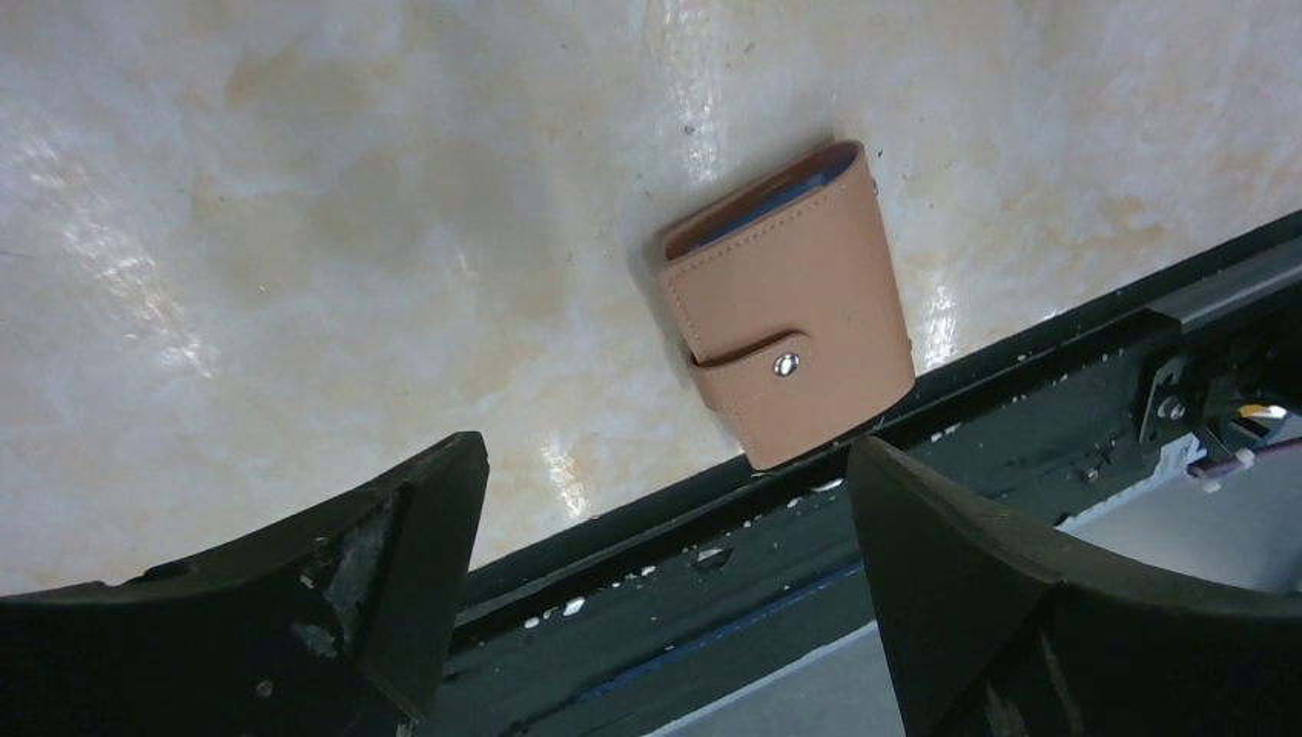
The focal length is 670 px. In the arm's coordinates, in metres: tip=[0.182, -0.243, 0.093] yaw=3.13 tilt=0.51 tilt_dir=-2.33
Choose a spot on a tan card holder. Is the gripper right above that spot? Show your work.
Tan card holder: at (779, 287)
Where the gripper would land: (572, 314)
Error right in the picture ≈ 0.064 m
Error up in the picture ≈ 0.008 m
Picture right, in the arm's axes = (cos(yaw), sin(yaw)) = (cos(3.13), sin(3.13)) = (-1.000, 0.012)
Picture up, in the arm's axes = (-sin(yaw), cos(yaw)) = (-0.012, -1.000)
Move = error right × picture right + error up × picture up = 0.064 × (-1.000, 0.012) + 0.008 × (-0.012, -1.000) = (-0.064, -0.007) m
Goal = tip + move = (0.182, -0.243) + (-0.064, -0.007) = (0.118, -0.250) m
Distance to move = √((-0.064)² + (-0.007)²) = 0.064 m
Lined up (within 0.02 m)? 0.064 ≥ 0.02, so no
